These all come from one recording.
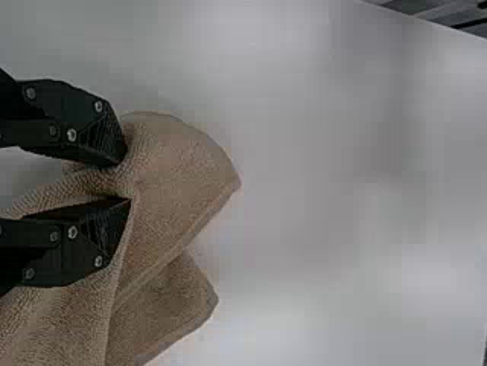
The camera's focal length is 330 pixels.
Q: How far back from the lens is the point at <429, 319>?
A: 0.470 m.
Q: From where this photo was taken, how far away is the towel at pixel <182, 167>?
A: 0.233 m.
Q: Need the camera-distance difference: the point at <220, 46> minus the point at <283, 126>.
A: -0.041 m.
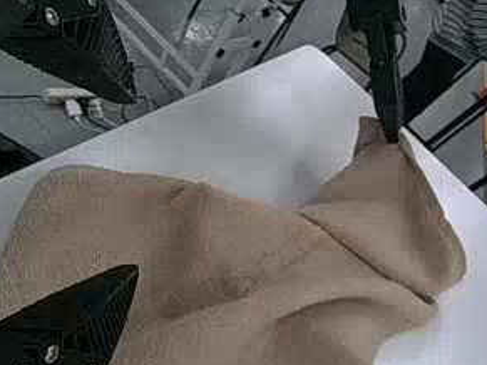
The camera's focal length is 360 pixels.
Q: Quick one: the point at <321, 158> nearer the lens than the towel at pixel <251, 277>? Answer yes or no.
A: No.
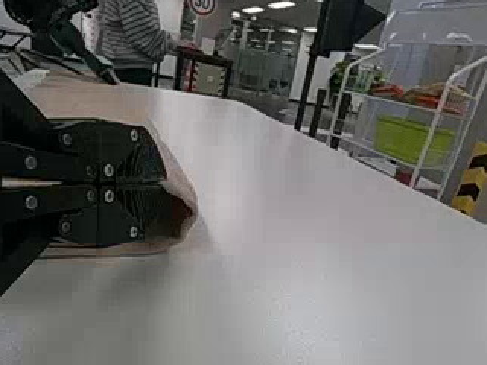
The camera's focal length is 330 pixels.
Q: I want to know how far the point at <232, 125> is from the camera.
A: 0.695 m.
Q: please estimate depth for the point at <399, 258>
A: 0.262 m.
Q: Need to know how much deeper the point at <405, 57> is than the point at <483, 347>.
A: 2.067 m.
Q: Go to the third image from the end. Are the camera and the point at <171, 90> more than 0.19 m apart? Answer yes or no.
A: Yes.
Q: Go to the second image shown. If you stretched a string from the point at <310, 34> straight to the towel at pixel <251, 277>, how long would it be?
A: 2.913 m.
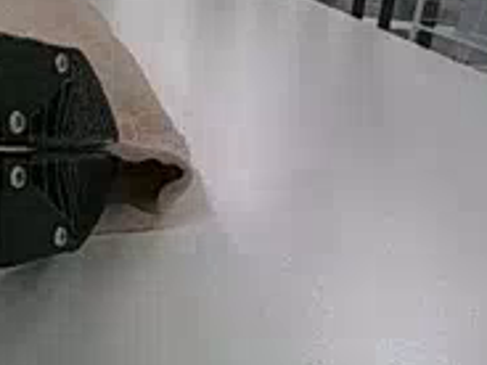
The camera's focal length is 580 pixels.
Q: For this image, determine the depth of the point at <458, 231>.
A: 0.234 m.
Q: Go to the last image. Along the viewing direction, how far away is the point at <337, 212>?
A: 0.239 m.
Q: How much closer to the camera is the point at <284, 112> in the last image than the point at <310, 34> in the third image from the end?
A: 2.527 m.
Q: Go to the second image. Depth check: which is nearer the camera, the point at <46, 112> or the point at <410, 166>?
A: The point at <410, 166>.
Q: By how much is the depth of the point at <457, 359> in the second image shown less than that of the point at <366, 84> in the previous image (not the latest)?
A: 1.504 m.
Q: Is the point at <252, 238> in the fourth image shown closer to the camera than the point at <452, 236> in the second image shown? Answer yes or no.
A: Yes.
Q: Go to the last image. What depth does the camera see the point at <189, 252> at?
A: 0.199 m.
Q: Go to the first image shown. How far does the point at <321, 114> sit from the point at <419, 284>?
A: 0.286 m.
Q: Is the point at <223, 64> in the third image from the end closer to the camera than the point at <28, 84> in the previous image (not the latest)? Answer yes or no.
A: No.
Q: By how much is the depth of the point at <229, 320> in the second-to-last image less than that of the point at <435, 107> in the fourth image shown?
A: 0.235 m.
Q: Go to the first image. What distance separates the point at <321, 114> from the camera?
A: 0.318 m.
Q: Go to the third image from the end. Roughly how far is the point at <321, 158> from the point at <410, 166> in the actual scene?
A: 0.127 m.
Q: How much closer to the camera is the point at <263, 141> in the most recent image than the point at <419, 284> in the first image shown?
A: 0.141 m.
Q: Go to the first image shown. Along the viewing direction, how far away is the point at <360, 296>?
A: 0.386 m.
